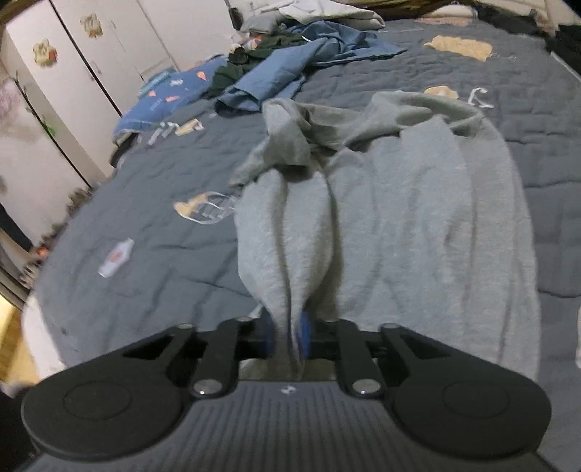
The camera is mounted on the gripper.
(1) how much behind pixel (311, 348) is pixel (504, 283)
A rough figure will do. Tell me briefly.
Solution: Estimated 4cm.
(2) How far are pixel (504, 283) and pixel (143, 78) from each other? A rough figure will do. Tell me briefly.
Solution: Around 248cm.
(3) Checking: how far is pixel (296, 280) from my camera right now? A rough figure will do. Answer in a sentence.
Solution: The camera is 13cm from pixel (296, 280).
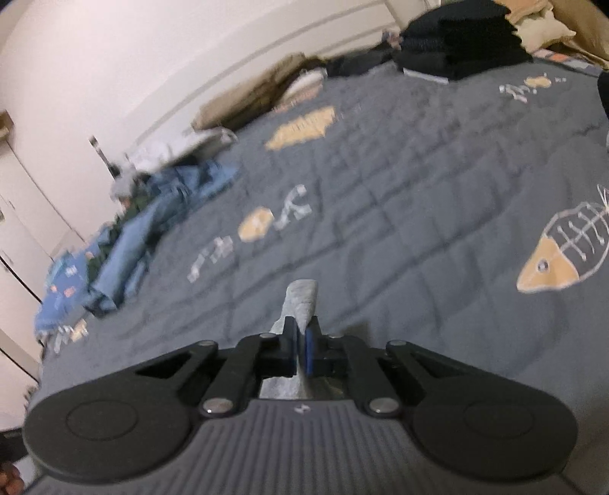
(4) How far are pixel (415, 60) and pixel (182, 213) from each other? A rough figure will do. Tell me briefly.
Solution: Around 69cm.
(5) Checking: how far is pixel (190, 63) from my camera right now? A rough figure will do. Answer in a sentence.
Solution: The camera is 126cm from pixel (190, 63).
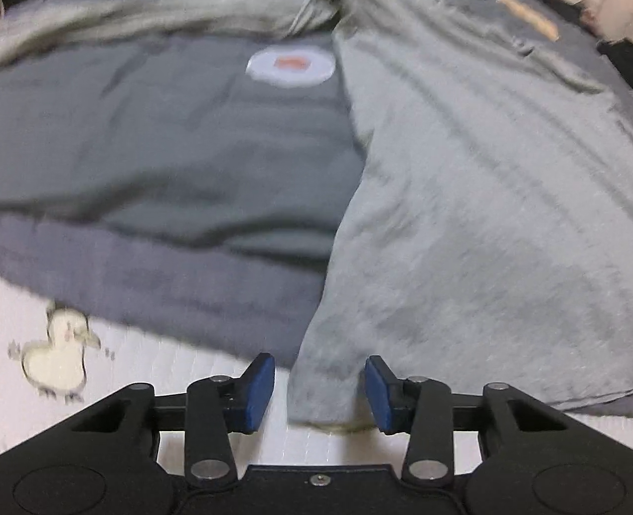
(6) How far are pixel (170, 47) and pixel (484, 314) from each other? A rough figure will do. Tell me briefly.
Solution: Around 30cm.
(7) Checking: how far is pixel (591, 236) from my camera right now? A rough figure will do. Answer in a sentence.
Solution: The camera is 24cm from pixel (591, 236).
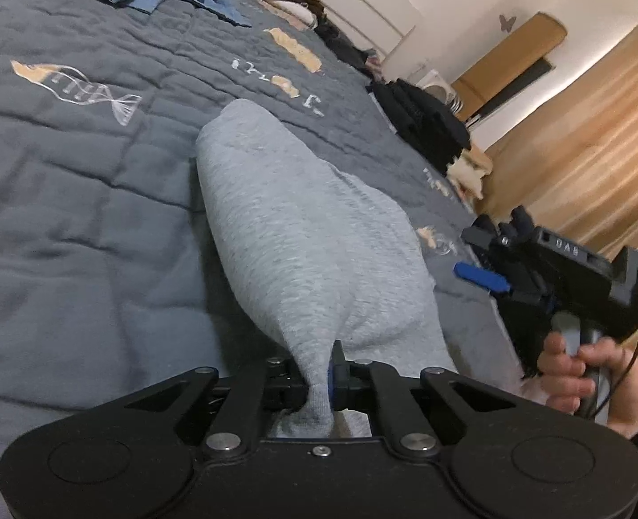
(8) How far are pixel (390, 173) and pixel (606, 268) from each other? A rough figure will do. Tell me briefly.
Solution: Around 45cm.
(9) Checking: how far is pixel (606, 268) from my camera right now? A rough figure will do. Answer in a sentence.
Solution: The camera is 19cm from pixel (606, 268).
